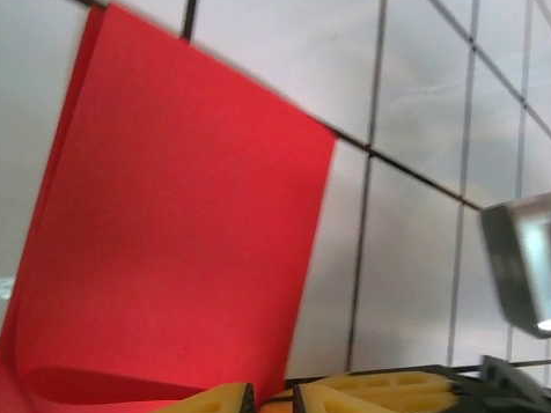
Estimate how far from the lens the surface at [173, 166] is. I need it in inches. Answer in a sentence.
The distance between the camera and the surface at [173, 166] comes out to 5.2 inches.
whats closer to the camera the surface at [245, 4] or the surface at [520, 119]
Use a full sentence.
Between the surface at [520, 119] and the surface at [245, 4], the nearer to the camera turns out to be the surface at [245, 4].
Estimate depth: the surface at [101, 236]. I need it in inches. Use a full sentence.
From the lens, the surface at [101, 236] is about 4.6 inches away.
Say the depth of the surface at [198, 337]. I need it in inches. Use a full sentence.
The distance between the lens and the surface at [198, 337] is 5.4 inches.
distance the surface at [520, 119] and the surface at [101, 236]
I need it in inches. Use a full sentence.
The distance from the surface at [520, 119] to the surface at [101, 236] is 13.4 inches.
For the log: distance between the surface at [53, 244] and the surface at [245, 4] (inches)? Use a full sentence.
Going straight from the surface at [53, 244] to the surface at [245, 4] covers 4.0 inches.
